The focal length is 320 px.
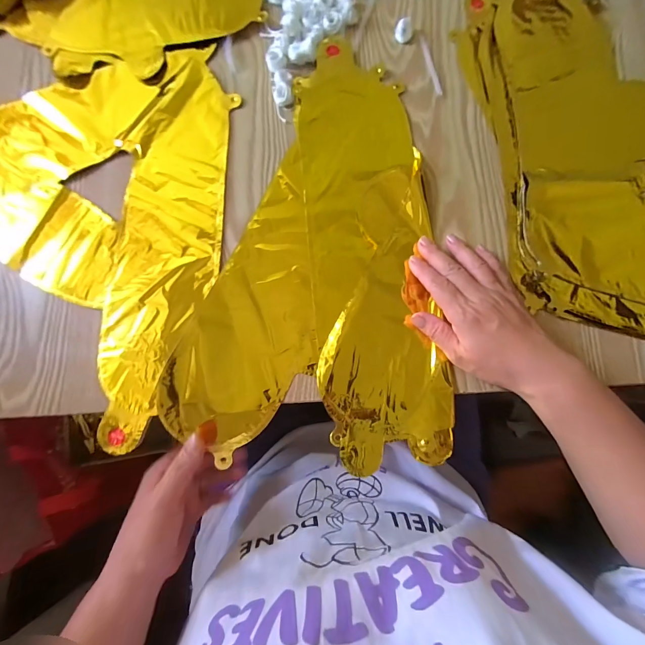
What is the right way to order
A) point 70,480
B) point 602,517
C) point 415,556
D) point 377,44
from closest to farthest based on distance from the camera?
1. point 415,556
2. point 602,517
3. point 377,44
4. point 70,480

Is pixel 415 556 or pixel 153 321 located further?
pixel 153 321

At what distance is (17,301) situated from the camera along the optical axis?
315mm

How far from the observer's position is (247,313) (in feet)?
1.033

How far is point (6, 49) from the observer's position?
0.362 m

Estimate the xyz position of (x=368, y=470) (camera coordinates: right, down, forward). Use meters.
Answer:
(0.042, 0.135, 0.290)

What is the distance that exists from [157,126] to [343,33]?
0.240m

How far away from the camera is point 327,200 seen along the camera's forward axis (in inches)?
13.24

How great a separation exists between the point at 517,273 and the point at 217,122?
1.185ft

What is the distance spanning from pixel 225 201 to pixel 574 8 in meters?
0.476

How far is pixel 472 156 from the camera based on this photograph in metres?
0.354

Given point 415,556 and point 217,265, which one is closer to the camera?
point 415,556

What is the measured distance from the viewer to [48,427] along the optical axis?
0.691m

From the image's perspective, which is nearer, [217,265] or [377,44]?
[217,265]

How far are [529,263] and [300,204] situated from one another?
0.810ft

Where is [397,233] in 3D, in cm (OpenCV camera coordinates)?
(7.7, -9.2, 32.9)

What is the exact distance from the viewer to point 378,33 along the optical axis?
14.82 inches

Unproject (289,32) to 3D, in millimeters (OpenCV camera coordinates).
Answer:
(-37, -327, 360)

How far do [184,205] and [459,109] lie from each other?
12.76 inches

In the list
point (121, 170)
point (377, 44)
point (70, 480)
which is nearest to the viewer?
point (121, 170)

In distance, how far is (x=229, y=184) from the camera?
339 millimetres

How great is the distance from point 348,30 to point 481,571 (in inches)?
21.04

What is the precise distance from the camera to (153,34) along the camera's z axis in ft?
1.188
